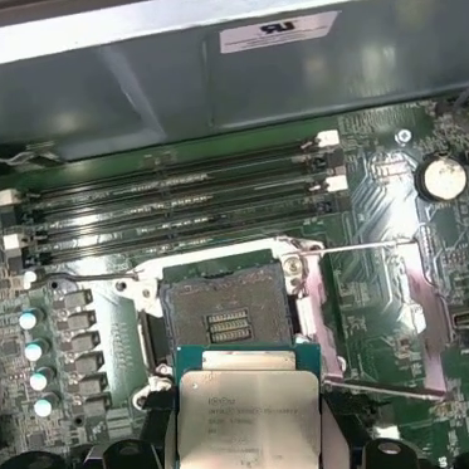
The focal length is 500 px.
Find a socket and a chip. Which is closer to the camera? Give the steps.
Socket: pixel (224, 317), depth ≈ 23.7 cm
Chip: pixel (247, 433), depth ≈ 14.6 cm
Comparison: 14.6 < 23.7
Closer to the camera: chip
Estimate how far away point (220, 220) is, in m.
0.239
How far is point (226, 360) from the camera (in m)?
0.149
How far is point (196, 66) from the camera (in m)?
0.144
